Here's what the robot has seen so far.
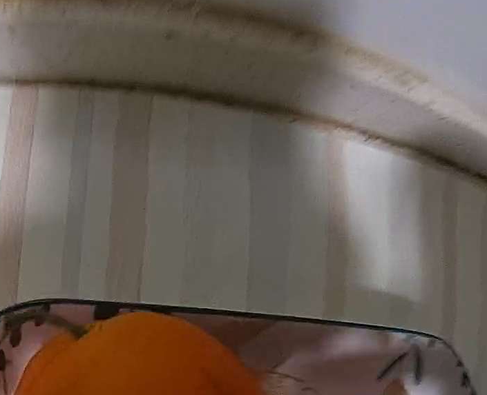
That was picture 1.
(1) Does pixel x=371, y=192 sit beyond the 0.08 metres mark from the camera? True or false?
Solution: true
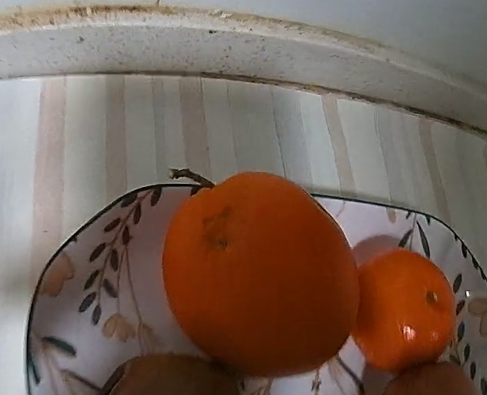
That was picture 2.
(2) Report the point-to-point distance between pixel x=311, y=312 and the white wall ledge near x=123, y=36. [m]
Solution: 0.172 metres
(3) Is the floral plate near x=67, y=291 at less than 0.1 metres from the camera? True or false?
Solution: false
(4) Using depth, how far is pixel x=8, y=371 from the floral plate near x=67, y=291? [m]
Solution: 0.053 metres
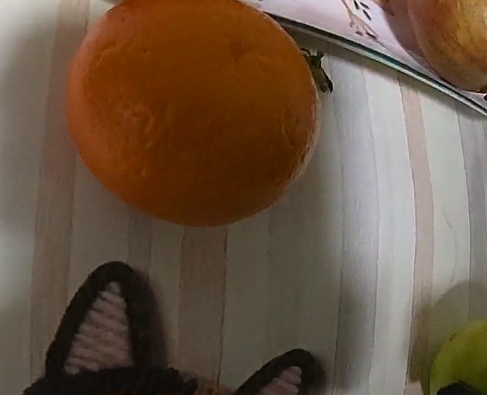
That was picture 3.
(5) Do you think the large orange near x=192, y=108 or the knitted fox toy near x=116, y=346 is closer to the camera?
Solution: the large orange
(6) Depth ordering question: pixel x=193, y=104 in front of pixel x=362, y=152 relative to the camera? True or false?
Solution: true
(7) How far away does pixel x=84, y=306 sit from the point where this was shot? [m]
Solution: 0.112 metres
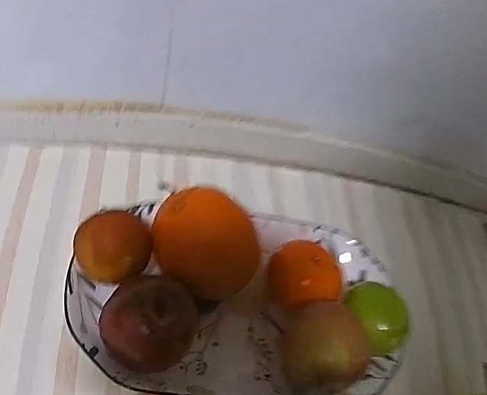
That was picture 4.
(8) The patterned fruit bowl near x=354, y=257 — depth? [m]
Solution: 0.371 metres
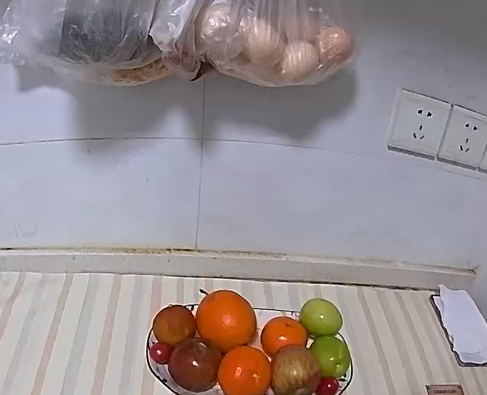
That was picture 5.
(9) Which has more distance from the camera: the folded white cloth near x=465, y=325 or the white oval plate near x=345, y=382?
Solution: the folded white cloth
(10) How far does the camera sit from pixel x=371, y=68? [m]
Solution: 0.528 metres
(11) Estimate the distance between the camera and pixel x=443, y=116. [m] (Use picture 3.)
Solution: 0.186 metres
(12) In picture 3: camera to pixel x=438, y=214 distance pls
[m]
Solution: 0.172 metres
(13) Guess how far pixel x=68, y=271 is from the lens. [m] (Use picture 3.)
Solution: 0.112 metres
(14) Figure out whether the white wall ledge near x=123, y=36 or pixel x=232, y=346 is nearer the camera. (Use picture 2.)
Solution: pixel x=232, y=346
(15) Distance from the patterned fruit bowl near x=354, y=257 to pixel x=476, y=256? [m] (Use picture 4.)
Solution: 0.213 metres
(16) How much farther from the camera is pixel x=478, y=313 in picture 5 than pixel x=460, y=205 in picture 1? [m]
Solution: 0.430 metres
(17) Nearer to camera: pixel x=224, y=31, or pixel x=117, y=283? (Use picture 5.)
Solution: pixel x=224, y=31
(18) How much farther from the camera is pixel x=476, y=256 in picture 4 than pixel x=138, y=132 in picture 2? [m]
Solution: 0.235 metres
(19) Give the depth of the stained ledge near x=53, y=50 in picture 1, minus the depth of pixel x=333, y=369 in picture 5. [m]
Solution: -0.332 metres
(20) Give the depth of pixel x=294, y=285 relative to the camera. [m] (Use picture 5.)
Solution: 0.680 metres
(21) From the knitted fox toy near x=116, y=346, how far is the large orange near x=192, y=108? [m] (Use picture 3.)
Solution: 0.072 metres
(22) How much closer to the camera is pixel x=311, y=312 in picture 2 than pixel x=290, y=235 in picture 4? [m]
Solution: 0.221 metres
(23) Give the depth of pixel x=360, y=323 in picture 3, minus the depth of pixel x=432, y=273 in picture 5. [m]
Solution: -0.573 metres
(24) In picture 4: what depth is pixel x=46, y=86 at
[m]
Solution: 0.352 metres
